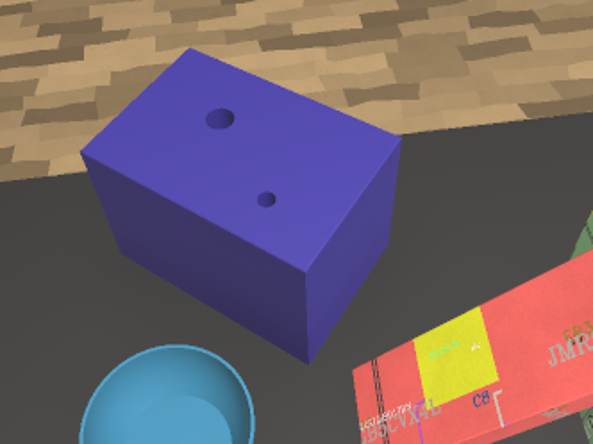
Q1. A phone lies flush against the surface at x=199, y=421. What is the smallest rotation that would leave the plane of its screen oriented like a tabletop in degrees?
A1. 0

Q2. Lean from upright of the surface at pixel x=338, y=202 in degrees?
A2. 89

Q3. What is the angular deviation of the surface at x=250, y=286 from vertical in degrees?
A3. 0

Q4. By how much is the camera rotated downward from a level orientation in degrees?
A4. 55

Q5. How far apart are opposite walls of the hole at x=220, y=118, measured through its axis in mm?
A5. 12

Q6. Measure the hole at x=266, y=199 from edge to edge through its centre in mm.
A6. 7

